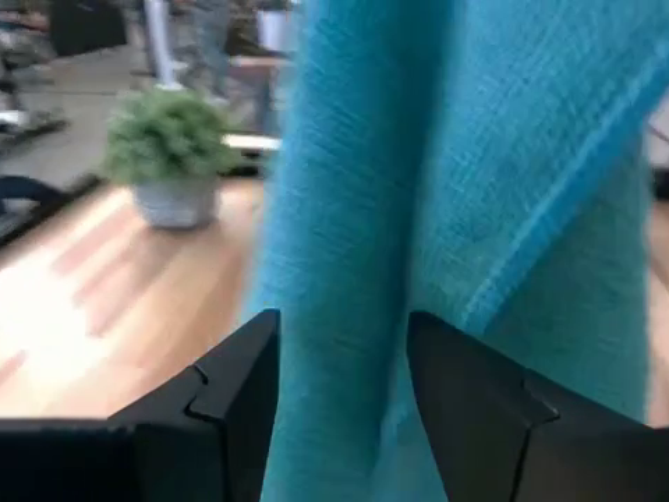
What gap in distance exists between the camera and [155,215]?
1.487 ft

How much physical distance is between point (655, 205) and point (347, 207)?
0.539 m

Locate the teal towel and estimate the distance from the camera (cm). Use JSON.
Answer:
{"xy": [475, 183], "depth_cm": 9.8}

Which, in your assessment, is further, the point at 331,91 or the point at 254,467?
the point at 331,91

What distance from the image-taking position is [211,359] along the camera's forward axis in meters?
0.077

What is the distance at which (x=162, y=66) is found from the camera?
4.392 m

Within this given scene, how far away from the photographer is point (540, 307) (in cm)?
10.2

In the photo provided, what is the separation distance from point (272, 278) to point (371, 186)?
0.033 meters

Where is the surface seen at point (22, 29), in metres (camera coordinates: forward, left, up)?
(3.422, 2.463, 1.748)

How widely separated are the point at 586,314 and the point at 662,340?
0.947ft

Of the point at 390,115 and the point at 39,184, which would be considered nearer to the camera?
the point at 390,115

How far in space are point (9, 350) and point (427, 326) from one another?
342 mm

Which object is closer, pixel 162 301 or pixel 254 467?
pixel 254 467

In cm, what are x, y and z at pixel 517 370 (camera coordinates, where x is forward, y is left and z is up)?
(7.6, -3.0, -2.0)

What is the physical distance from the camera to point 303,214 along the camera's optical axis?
11.0 centimetres

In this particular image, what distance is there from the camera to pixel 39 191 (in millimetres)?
492

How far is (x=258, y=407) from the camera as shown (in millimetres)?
77

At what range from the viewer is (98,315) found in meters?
0.349
